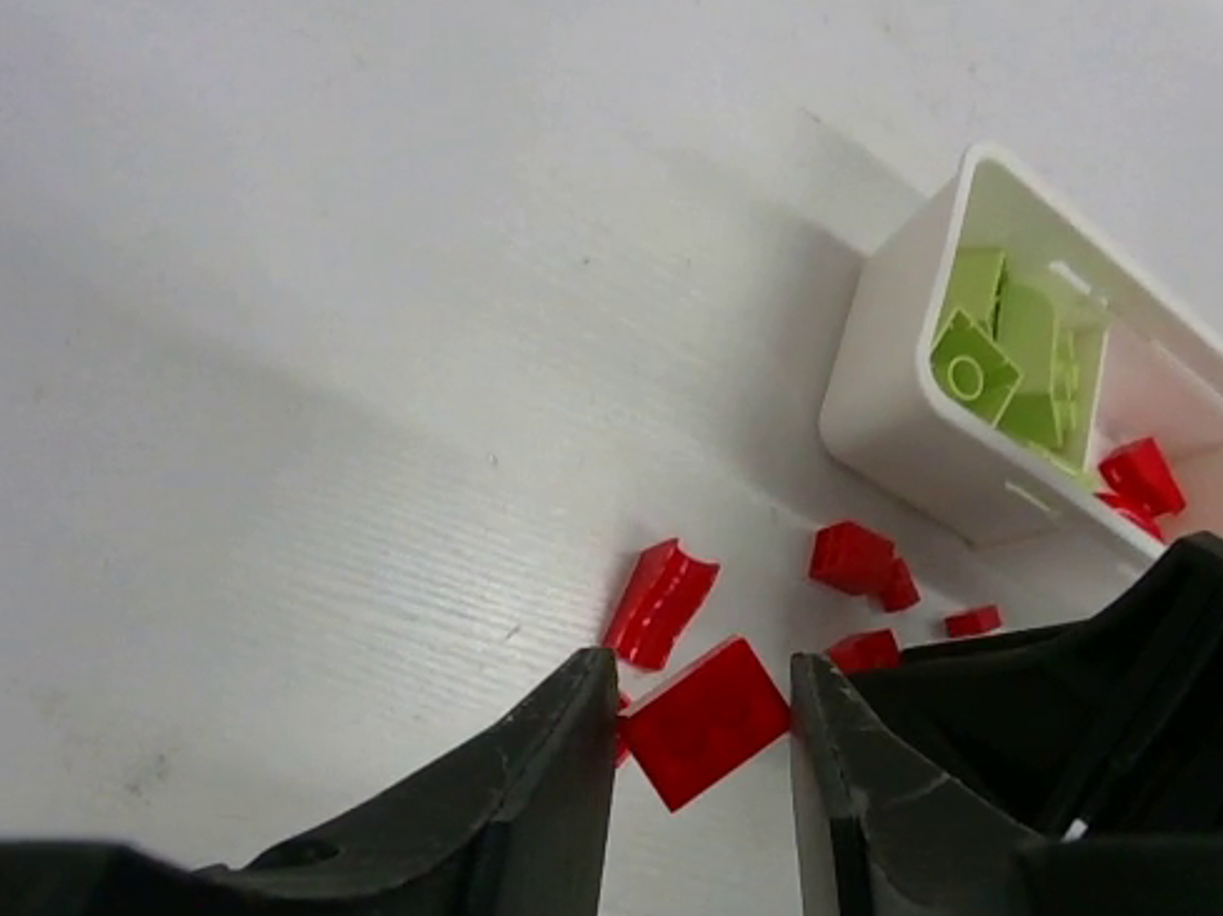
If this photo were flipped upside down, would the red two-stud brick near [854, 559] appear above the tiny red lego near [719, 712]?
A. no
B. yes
A
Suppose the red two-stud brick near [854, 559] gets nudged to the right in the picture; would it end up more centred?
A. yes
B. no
B
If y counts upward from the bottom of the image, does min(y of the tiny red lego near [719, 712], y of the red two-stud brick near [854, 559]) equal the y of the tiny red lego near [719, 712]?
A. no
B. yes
B
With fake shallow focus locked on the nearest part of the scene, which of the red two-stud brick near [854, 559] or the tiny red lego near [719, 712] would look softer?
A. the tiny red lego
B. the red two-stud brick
B
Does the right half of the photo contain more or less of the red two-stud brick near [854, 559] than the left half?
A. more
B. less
A
